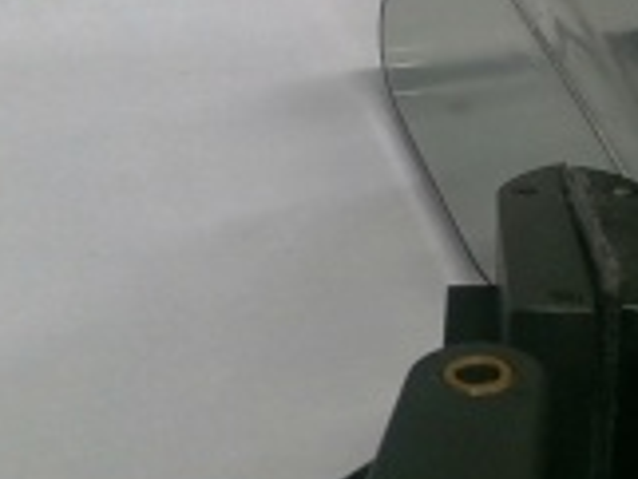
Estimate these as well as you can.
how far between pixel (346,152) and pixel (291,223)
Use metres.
distance from pixel (346,152) to pixel (291,223) is roughly 0.018 metres

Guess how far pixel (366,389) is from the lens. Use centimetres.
Pixel (366,389) has a depth from the camera of 12.8 centimetres.

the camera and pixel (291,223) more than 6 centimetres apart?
yes

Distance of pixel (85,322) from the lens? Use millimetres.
The range from the camera to pixel (85,322) is 128 millimetres.

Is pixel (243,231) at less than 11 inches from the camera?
yes

